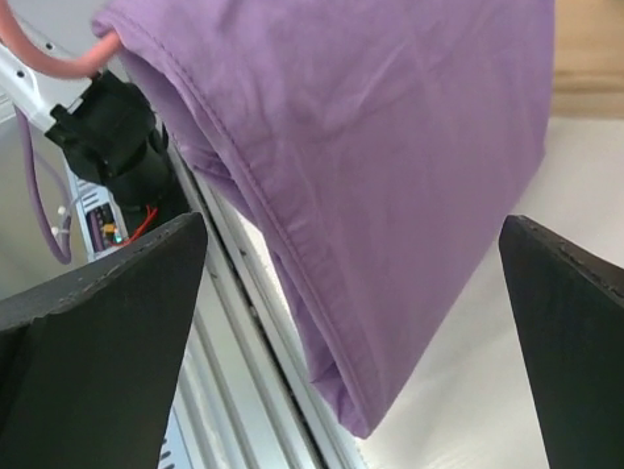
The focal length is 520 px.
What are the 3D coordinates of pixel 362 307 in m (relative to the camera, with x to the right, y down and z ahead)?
(0.025, 0.036, 0.254)

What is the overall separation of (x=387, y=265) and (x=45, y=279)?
445mm

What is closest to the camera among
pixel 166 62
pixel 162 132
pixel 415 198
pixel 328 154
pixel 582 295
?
pixel 582 295

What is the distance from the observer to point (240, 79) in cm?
18.0

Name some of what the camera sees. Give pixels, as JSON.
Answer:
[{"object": "trousers", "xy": [358, 96]}]

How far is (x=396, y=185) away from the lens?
0.827 ft

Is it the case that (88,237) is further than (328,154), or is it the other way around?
(88,237)

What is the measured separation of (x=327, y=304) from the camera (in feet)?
0.76

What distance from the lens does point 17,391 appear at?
2.87 inches

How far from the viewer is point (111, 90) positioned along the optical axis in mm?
479

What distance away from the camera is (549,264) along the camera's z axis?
0.11 metres

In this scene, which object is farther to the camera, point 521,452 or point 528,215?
point 528,215

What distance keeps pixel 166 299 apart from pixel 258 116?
0.283 feet

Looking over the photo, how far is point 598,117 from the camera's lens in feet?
1.64

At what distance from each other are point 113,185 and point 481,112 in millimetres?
371

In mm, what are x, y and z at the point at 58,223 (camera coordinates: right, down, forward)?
(-289, -13, 609)

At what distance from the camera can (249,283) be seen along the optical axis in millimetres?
499
